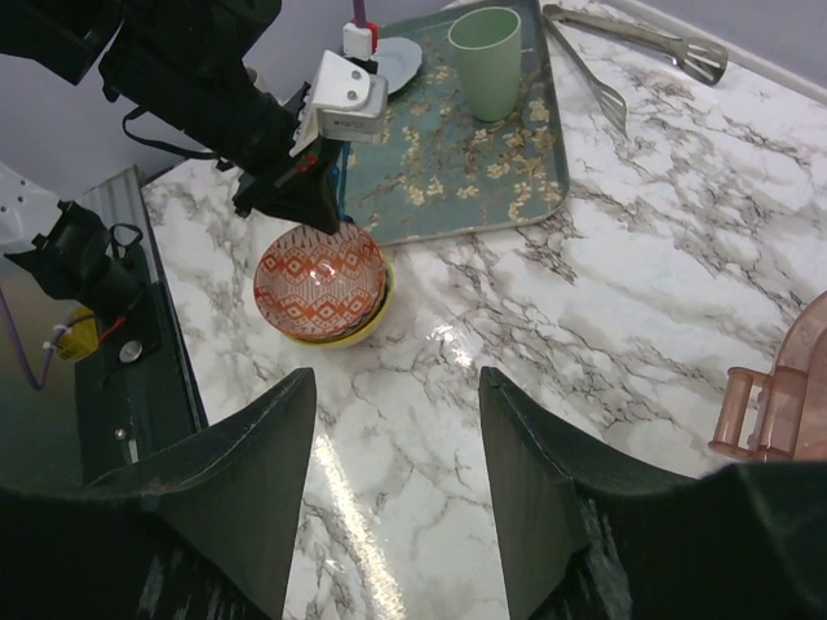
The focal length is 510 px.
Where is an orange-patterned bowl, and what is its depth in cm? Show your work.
Location: (317, 283)
Endpoints: (253, 286), (385, 277)
Size in the image = √((385 − 253)² + (286 − 277)²) = 132 px
Actual size ≈ 12.3 cm
Distance = focal length × actual size / size in the image = 510 × 12.3 / 132 = 47.5 cm
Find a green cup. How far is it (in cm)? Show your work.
Location: (486, 51)
Endpoints: (455, 66), (520, 62)
Size in the image = √((520 − 455)² + (66 − 62)²) = 65 px
Actual size ≈ 7.1 cm
Distance = focal length × actual size / size in the image = 510 × 7.1 / 65 = 55.7 cm
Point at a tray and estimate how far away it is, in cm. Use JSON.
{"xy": [449, 173], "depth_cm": 59.5}
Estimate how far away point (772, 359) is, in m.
0.40
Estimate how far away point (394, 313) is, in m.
0.52
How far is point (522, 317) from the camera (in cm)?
47.7
